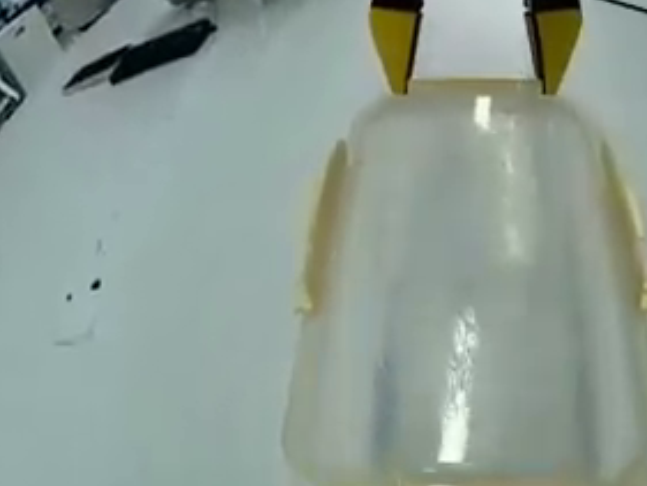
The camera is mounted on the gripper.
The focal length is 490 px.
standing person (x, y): Not found
